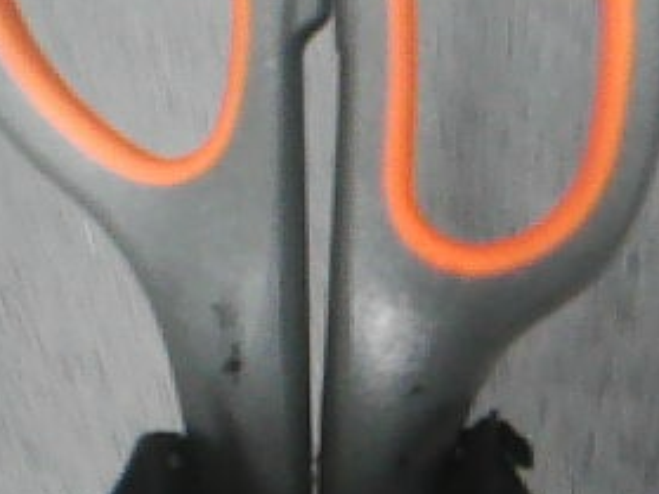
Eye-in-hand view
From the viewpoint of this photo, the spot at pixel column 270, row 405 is 11 cm away.
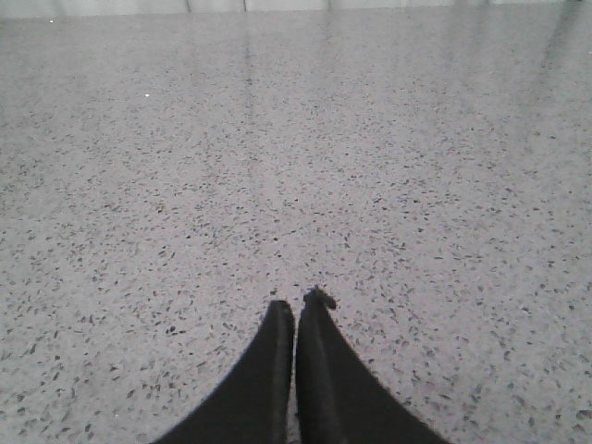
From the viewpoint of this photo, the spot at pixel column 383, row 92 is 34 cm away.
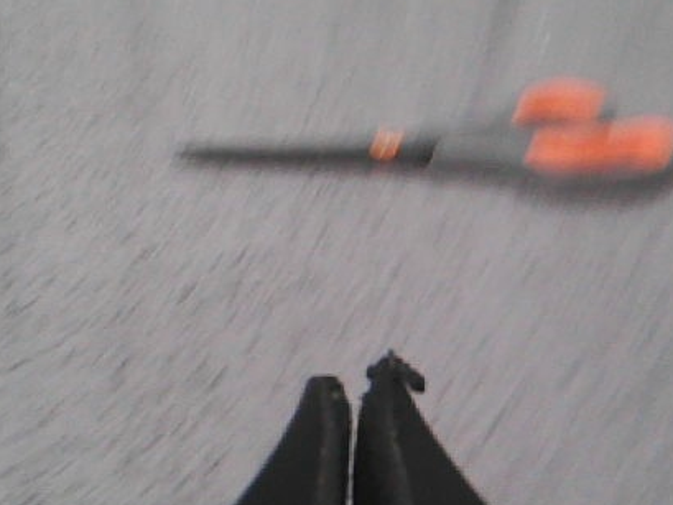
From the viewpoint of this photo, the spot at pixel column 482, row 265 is 26 cm away.
